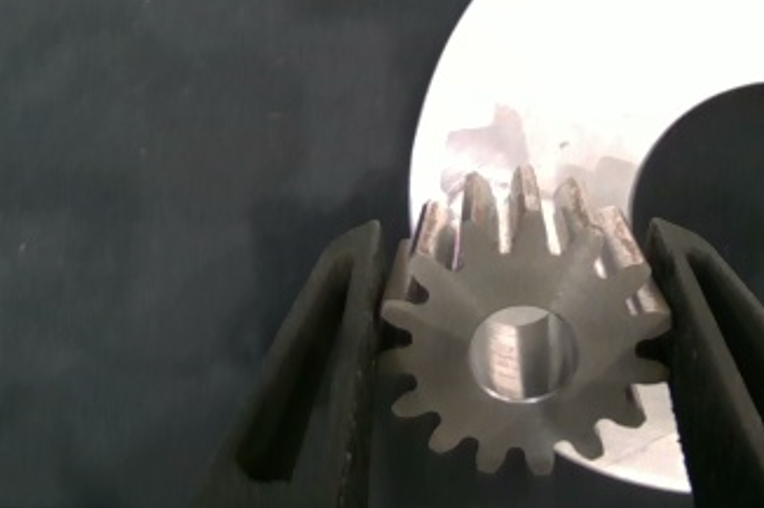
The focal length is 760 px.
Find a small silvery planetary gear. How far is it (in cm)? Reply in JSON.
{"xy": [537, 375], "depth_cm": 11.1}
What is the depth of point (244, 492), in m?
0.074
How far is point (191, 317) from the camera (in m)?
0.180
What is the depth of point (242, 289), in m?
0.176
